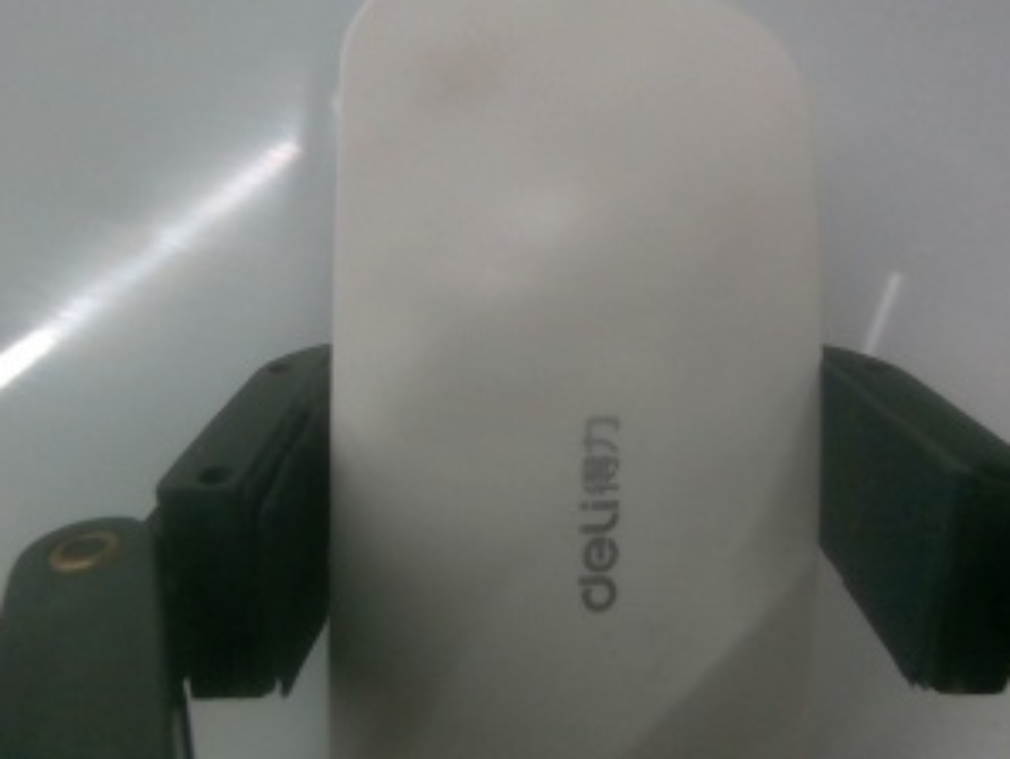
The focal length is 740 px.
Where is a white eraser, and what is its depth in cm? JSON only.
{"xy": [576, 437], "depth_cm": 8.9}
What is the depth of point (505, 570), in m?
0.09
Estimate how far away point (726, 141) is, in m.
0.10
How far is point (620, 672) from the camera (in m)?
0.09
